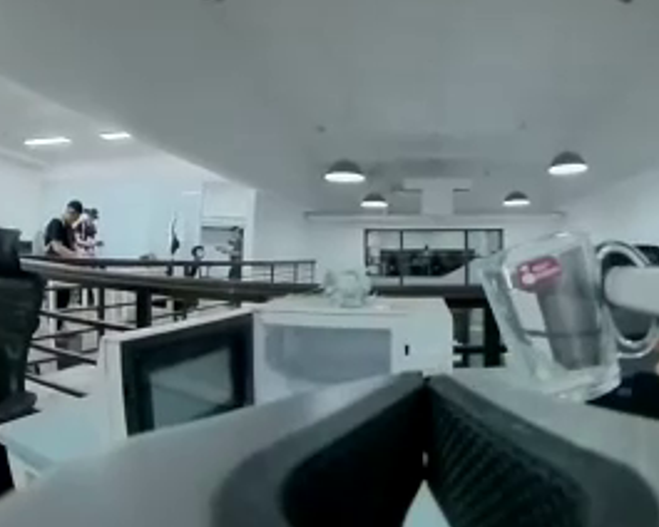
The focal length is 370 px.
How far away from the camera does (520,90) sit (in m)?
3.801

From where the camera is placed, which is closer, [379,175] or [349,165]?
[349,165]

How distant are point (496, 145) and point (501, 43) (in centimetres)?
227.5

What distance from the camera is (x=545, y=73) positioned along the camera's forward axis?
133.34 inches

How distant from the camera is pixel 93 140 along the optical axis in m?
5.172

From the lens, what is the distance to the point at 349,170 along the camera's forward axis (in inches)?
180.97

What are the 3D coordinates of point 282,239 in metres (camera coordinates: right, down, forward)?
(-0.827, -0.401, 6.698)

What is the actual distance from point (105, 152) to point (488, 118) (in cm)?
554.3

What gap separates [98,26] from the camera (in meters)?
2.376

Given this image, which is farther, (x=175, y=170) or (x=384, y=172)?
(x=384, y=172)

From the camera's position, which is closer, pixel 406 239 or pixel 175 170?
pixel 175 170

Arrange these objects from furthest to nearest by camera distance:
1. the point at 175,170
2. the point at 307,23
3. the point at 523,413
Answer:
the point at 175,170 > the point at 307,23 > the point at 523,413

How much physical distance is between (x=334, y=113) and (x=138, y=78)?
2.697 meters

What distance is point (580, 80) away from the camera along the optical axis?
333.9 centimetres

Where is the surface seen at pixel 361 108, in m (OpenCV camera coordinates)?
(0.375, -2.079, 4.757)

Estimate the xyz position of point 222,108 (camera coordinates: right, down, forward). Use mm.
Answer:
(-1230, -1646, 3947)

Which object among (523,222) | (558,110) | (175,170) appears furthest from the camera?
(523,222)

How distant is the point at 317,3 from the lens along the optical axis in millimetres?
2969

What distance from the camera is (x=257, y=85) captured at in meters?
4.261

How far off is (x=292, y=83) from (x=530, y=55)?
2.842 metres

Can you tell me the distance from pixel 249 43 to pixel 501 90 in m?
2.994

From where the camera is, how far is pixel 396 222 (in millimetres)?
7504

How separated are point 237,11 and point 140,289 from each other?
9.427ft
